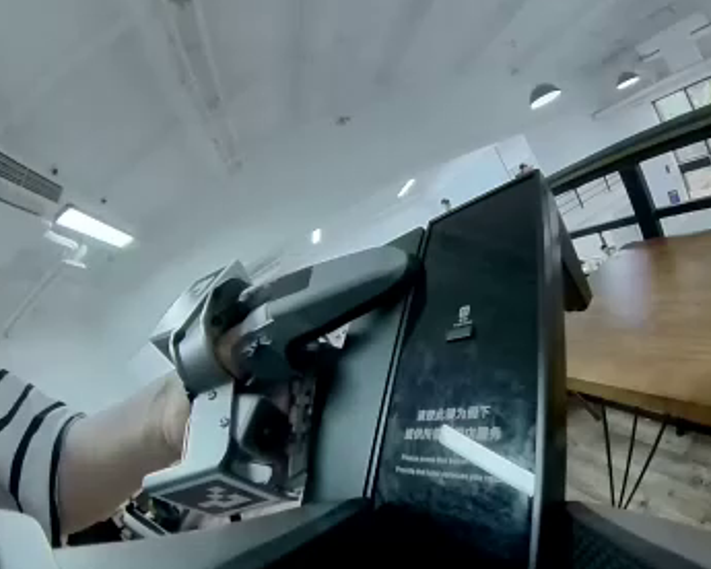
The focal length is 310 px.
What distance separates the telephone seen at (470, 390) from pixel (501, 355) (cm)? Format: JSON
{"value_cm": 1.7}
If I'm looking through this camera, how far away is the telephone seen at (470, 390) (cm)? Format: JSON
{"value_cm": 10.1}
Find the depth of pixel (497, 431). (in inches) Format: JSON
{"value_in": 3.4}
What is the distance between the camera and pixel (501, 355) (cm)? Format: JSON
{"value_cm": 9.9}
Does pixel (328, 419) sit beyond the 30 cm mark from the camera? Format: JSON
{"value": false}
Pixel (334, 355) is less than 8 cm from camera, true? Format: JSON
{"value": false}
